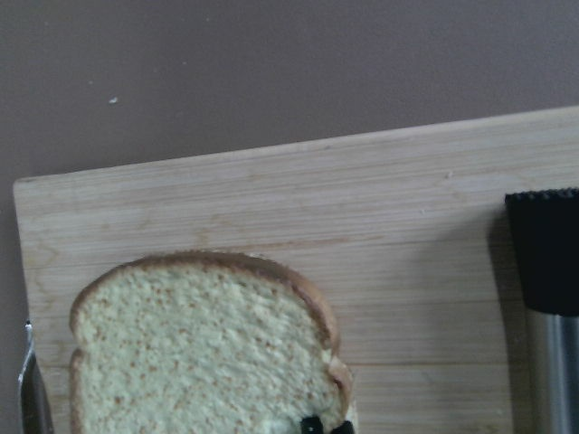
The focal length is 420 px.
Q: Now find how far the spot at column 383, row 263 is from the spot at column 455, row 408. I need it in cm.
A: about 5.9cm
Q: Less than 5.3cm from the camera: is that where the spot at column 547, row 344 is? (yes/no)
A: no
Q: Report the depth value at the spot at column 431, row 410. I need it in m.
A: about 0.156m
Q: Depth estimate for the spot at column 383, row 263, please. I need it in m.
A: about 0.158m
